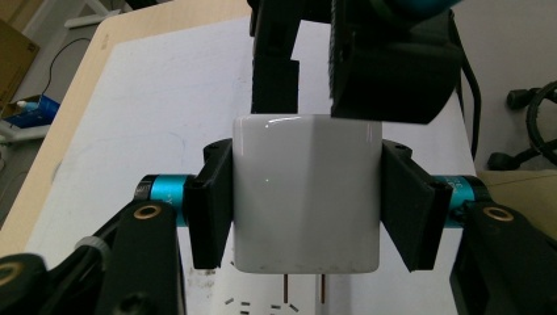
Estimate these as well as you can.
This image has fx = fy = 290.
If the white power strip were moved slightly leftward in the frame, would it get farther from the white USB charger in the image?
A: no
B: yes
B
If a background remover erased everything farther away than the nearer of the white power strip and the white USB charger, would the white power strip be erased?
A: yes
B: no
A
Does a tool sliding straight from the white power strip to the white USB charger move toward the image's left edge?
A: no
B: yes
A
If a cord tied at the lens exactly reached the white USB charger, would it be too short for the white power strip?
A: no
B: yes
B
